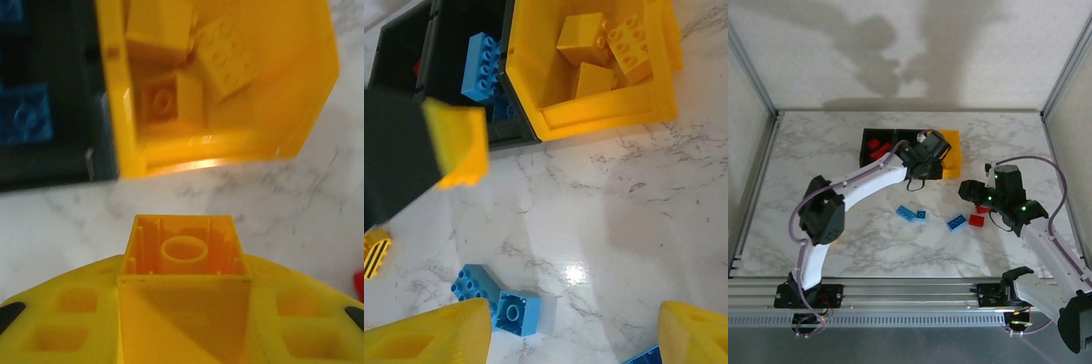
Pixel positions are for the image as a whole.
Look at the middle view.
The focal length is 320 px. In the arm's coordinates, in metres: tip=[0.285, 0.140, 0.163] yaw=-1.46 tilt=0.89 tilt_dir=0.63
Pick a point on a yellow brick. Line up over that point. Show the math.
Yellow brick: at (457, 144)
Spot straight below the gripper: (691, 303)
Gap right in the image: about -0.072 m
Gap up in the image: about 0.076 m
Image right, in the arm's axes = (cos(yaw), sin(yaw)) = (cos(-1.46), sin(-1.46)) = (0.111, -0.994)
Image up, in the arm's axes = (-sin(yaw), cos(yaw)) = (0.994, 0.111)
Move = gap right * image right + gap up * image up = -0.072 * (0.111, -0.994) + 0.076 * (0.994, 0.111) = (0.068, 0.080) m
Goal = tip + move = (0.285, 0.140) + (0.068, 0.080) = (0.353, 0.220) m
Length of the move = sqrt(0.068^2 + 0.080^2) = 0.105 m
Lined up before moving (within 0.02 m)? 0.105 >= 0.02, so no
